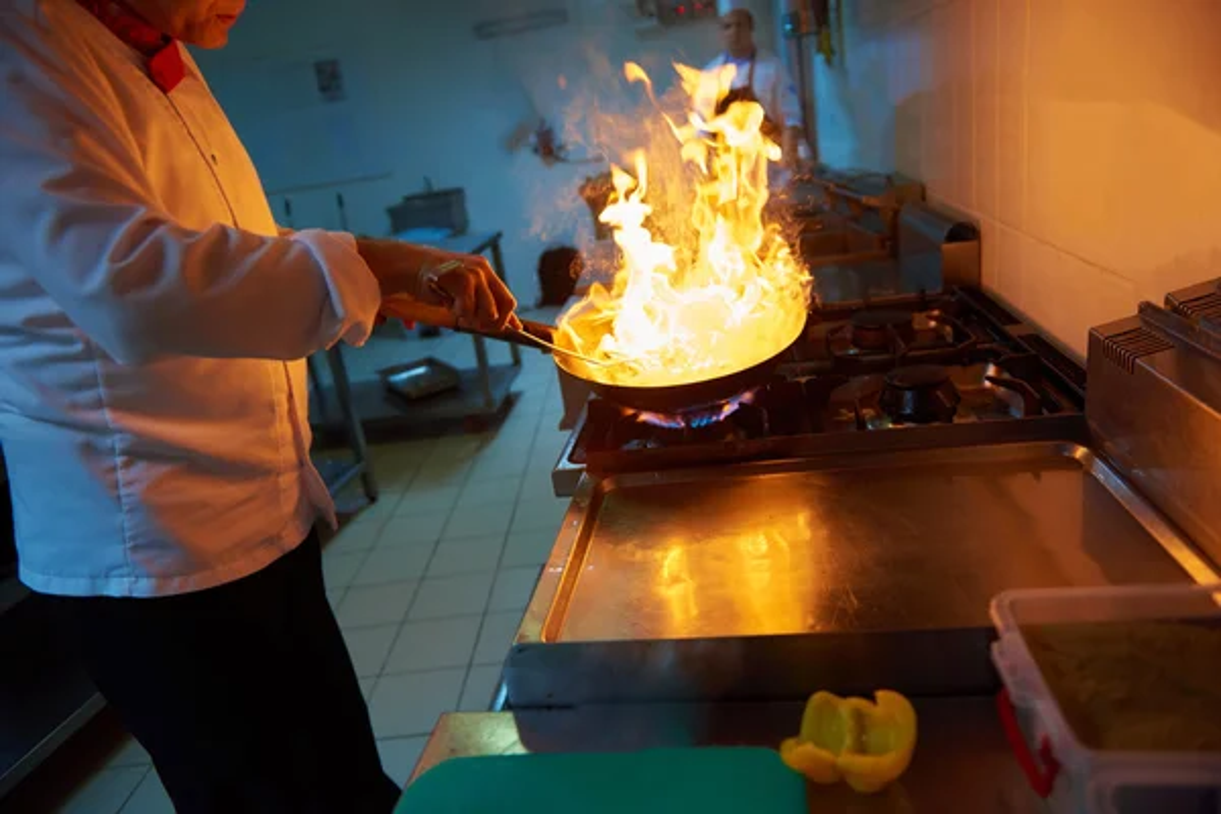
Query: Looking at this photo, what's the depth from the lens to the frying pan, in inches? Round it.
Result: About 52 inches.
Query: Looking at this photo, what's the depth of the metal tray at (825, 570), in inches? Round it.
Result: About 41 inches.
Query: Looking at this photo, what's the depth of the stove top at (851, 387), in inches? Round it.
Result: About 56 inches.
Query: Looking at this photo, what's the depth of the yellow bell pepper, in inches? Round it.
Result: About 33 inches.
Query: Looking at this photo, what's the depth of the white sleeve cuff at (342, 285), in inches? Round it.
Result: About 42 inches.
